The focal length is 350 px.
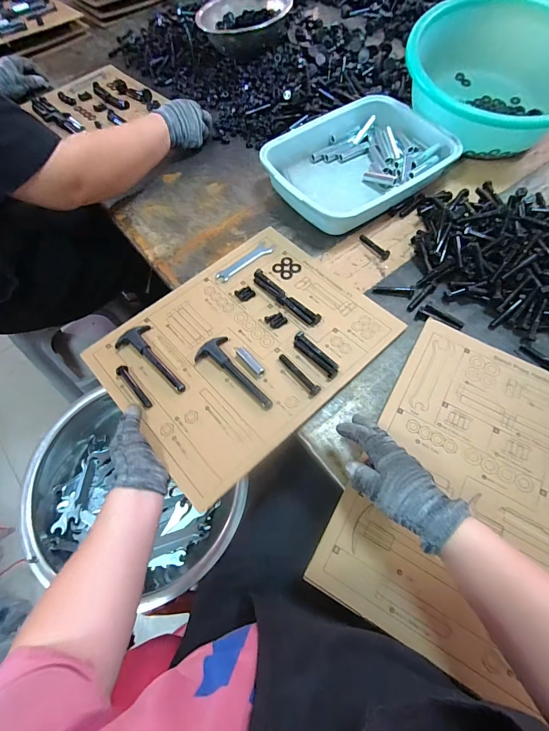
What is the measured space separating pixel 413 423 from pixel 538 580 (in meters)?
0.197

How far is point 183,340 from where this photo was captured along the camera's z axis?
0.511m

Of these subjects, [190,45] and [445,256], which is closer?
[445,256]

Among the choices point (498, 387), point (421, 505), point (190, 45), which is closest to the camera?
point (421, 505)

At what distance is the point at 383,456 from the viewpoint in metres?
0.342

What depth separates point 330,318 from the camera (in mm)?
519

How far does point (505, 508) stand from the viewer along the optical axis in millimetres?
397

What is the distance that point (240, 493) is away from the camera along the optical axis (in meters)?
0.527

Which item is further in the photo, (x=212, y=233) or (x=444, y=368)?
(x=212, y=233)

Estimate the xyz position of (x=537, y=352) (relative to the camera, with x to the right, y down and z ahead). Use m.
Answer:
(0.373, -0.017, 0.499)

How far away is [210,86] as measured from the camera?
844 millimetres

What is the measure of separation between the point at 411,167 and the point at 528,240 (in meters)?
0.245

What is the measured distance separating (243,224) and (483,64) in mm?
609

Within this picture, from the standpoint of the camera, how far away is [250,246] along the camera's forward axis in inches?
23.57

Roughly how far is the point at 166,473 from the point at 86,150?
0.520m

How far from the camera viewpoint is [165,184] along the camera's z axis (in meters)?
0.682

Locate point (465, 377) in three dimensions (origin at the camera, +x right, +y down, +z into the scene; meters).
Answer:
(0.257, 0.017, 0.471)

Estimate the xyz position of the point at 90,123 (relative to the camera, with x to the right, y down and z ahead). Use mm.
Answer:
(-427, -558, 801)

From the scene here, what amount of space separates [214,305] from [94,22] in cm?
112.7

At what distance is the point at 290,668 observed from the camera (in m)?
0.209

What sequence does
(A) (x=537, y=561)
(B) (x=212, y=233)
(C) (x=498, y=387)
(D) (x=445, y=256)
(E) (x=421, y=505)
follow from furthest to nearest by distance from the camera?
(B) (x=212, y=233), (D) (x=445, y=256), (C) (x=498, y=387), (A) (x=537, y=561), (E) (x=421, y=505)

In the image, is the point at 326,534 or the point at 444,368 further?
the point at 444,368

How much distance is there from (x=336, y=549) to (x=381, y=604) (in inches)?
2.59
